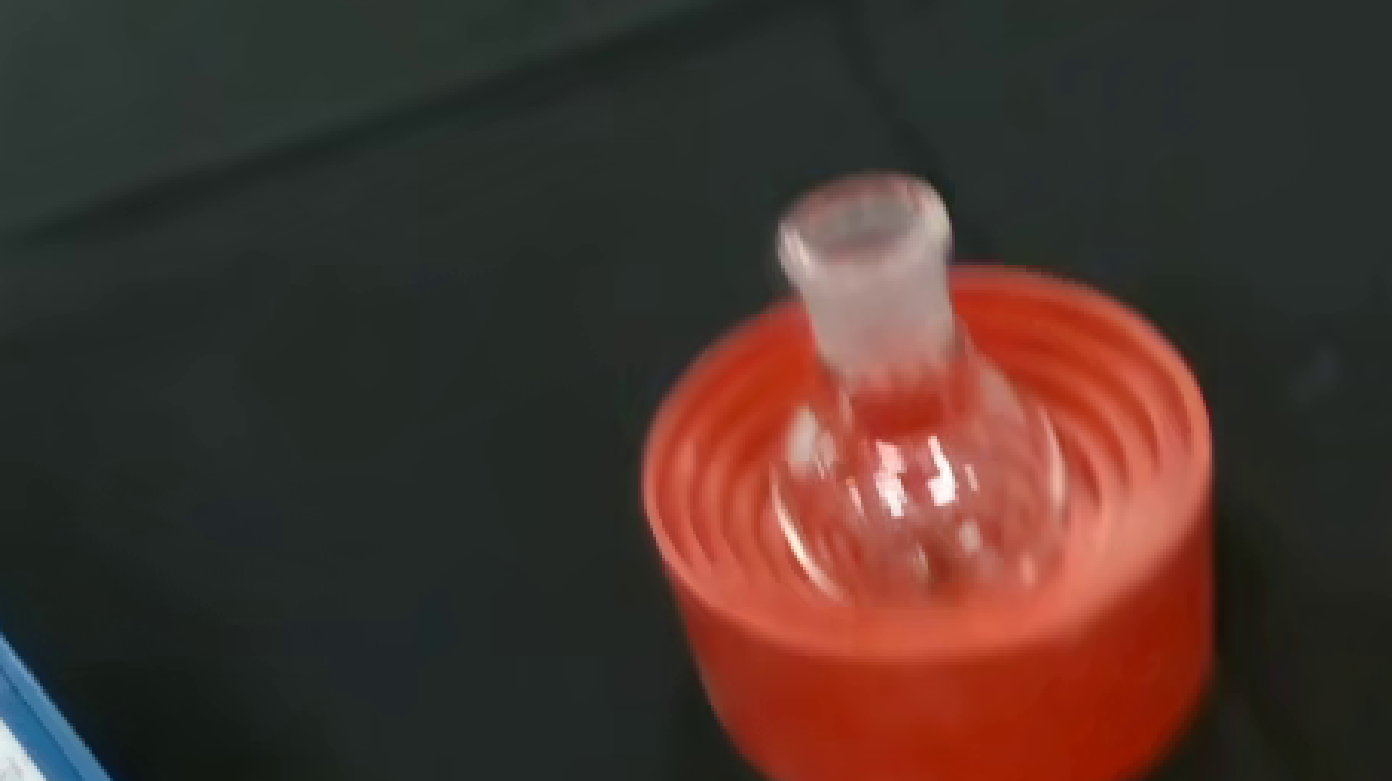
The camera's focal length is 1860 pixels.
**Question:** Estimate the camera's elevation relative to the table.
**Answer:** Roughly 285 mm.

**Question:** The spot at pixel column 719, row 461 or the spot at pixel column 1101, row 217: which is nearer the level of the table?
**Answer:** The spot at pixel column 1101, row 217.

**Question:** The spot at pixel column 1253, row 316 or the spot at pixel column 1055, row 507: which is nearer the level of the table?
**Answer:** The spot at pixel column 1253, row 316.

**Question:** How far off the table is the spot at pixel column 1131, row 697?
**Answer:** Roughly 20 mm.

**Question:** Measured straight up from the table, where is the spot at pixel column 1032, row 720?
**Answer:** Roughly 27 mm.

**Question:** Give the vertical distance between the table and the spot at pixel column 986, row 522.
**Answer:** Roughly 43 mm.

